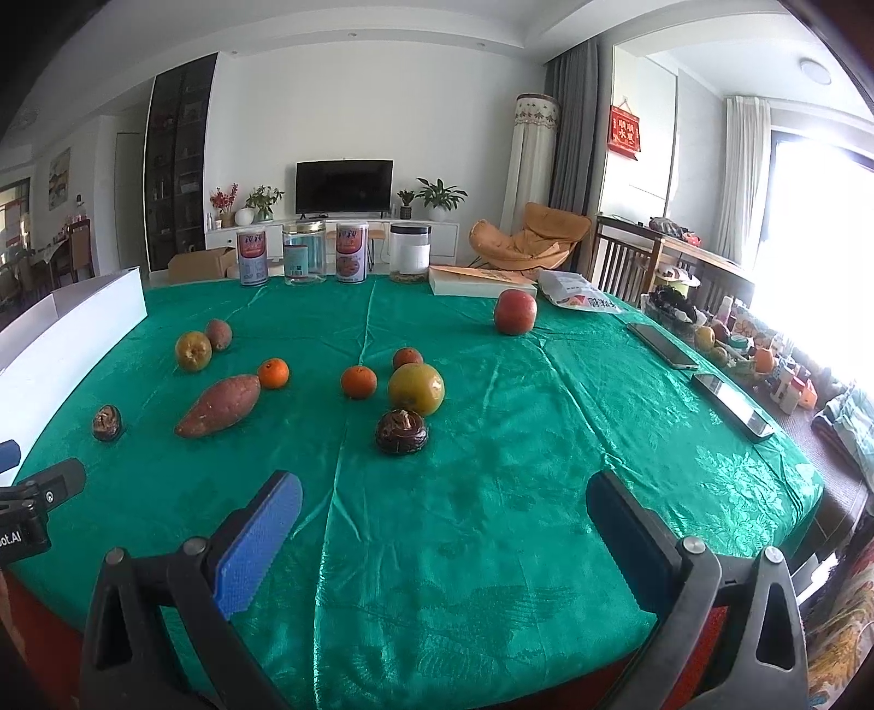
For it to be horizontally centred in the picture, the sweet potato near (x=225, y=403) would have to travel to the right.
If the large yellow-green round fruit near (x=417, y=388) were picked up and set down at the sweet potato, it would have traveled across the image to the left.
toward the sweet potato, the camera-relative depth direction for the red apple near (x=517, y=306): closer
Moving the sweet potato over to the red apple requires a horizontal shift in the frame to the right.
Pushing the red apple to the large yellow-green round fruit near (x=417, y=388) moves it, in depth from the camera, closer
